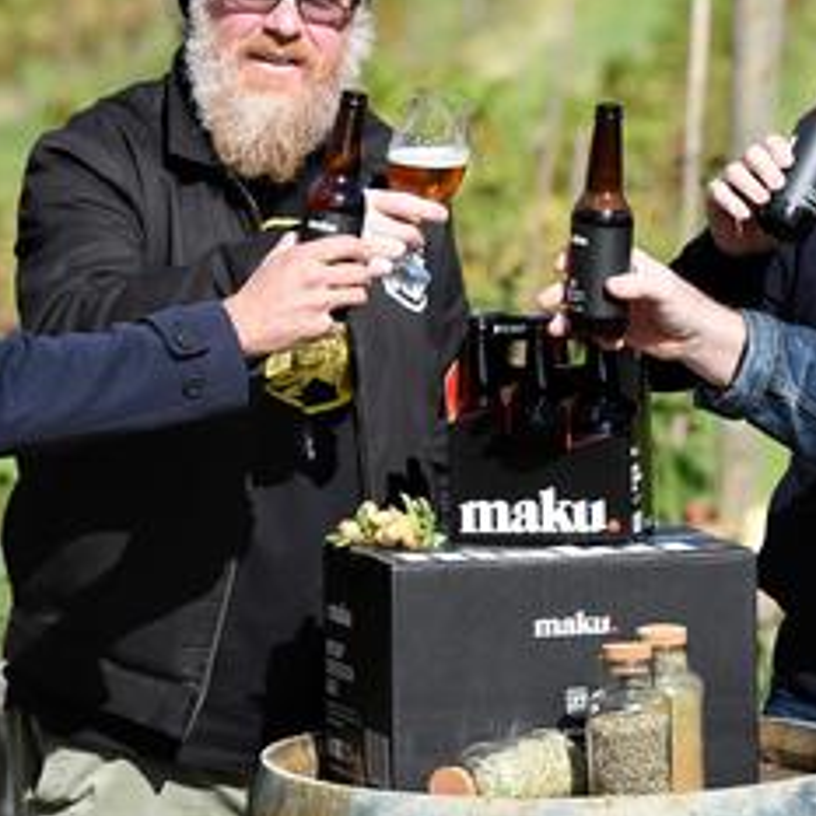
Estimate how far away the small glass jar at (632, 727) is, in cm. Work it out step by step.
Opposite edges: (626, 639), (628, 795)
Real size ≈ 18.5 cm
Apparent size = sqrt((628 - 626)^2 + (795 - 639)^2) = 156 px
Focal length ≈ 3350 px
Distance = focal length * real size / apparent size = 3350 * 18.5 / 156 = 397.3 cm
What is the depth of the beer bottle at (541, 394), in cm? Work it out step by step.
Opposite edges: (544, 321), (543, 453)
Real size ≈ 16.8 cm
Apparent size = sqrt((544 - 543)^2 + (453 - 321)^2) = 132 px
Distance = focal length * real size / apparent size = 3350 * 16.8 / 132 = 426.4 cm
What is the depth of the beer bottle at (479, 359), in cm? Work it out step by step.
Opposite edges: (483, 314), (473, 415)
Real size ≈ 12.9 cm
Apparent size = sqrt((483 - 473)^2 + (415 - 314)^2) = 101 px
Distance = focal length * real size / apparent size = 3350 * 12.9 / 101 = 427.9 cm
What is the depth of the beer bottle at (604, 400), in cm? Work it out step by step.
Opposite edges: (598, 343), (598, 438)
Real size ≈ 12.2 cm
Apparent size = 438 - 343 = 95 px
Distance = focal length * real size / apparent size = 3350 * 12.2 / 95 = 430.2 cm
